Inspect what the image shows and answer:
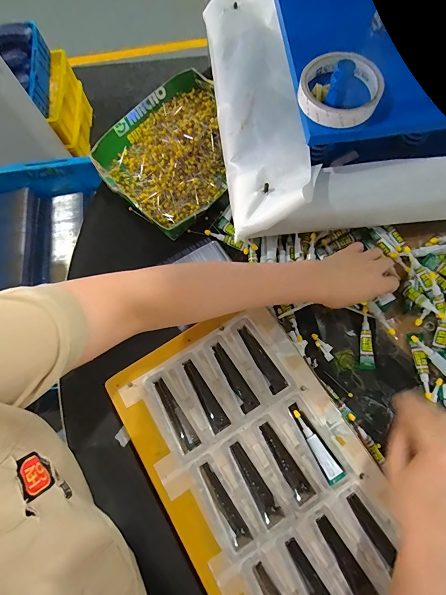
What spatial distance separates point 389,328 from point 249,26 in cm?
51.4

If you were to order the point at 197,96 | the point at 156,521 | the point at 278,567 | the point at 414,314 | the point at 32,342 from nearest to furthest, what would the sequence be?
the point at 32,342 → the point at 278,567 → the point at 156,521 → the point at 414,314 → the point at 197,96

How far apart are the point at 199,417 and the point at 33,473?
200mm

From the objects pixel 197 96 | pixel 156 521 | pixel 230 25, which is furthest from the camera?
pixel 197 96

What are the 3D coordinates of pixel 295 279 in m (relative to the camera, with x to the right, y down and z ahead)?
(0.079, -0.019, 0.343)

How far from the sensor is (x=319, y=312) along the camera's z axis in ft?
1.48

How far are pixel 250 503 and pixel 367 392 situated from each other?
8.05 inches

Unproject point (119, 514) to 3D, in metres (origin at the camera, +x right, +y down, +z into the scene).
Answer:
(-0.128, 0.270, 0.393)

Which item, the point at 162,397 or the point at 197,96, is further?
the point at 197,96

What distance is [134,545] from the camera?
38.4 cm

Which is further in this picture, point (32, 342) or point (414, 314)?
point (414, 314)

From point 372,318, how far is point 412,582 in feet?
0.91

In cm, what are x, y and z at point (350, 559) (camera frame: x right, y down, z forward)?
(13.9, 28.5, 34.5)

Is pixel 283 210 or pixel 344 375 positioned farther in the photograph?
pixel 344 375

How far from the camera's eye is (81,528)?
0.23m

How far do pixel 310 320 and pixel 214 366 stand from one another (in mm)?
153

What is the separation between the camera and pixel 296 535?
34.5cm

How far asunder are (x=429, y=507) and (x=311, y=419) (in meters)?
0.13

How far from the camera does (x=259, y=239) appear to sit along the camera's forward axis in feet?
1.54

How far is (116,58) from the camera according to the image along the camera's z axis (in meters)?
1.78

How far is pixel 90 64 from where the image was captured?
1.76m

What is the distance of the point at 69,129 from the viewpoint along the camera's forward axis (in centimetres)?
136.1

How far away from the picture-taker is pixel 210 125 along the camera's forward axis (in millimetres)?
515
